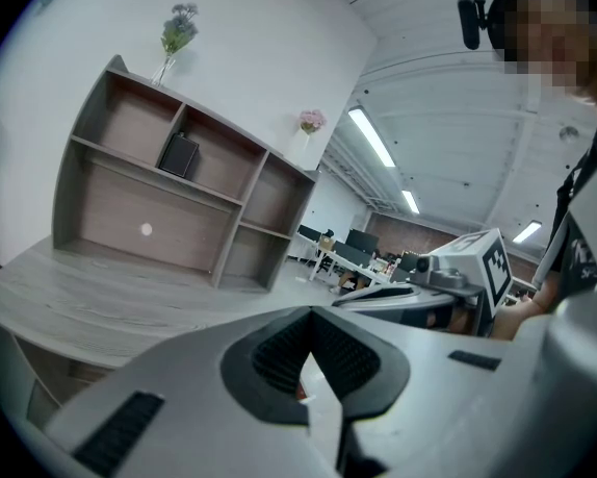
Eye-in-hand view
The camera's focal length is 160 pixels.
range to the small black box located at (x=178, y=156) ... 359 mm
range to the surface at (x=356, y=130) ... 2353 mm
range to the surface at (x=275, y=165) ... 576 mm
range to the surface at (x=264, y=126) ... 551 mm
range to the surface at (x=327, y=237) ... 3350 mm
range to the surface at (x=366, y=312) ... 102 mm
